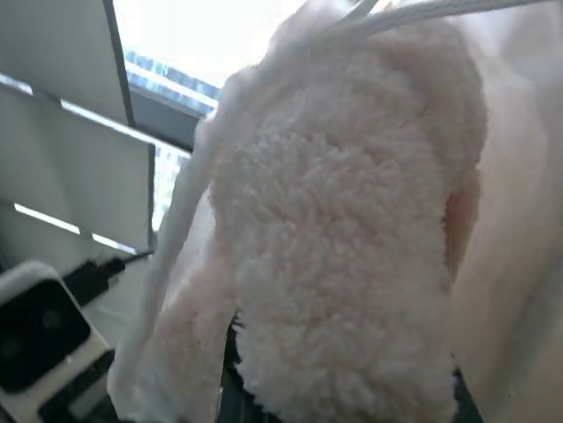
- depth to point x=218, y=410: 0.058m
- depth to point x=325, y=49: 0.072m
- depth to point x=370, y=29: 0.071m
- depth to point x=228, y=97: 0.081m
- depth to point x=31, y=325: 0.155m
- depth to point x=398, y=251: 0.060m
